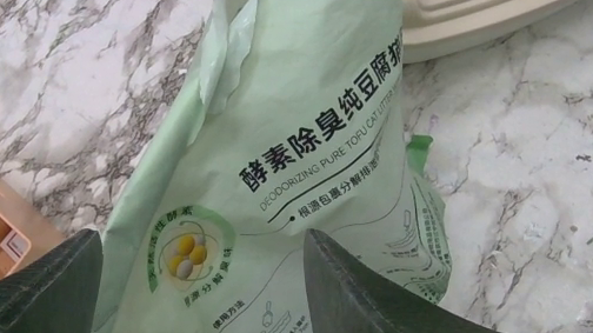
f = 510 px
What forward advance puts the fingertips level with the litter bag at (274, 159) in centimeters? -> 6 centimeters in the pointing direction.
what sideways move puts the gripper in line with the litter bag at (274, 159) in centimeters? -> About 3 centimeters to the right, I think.
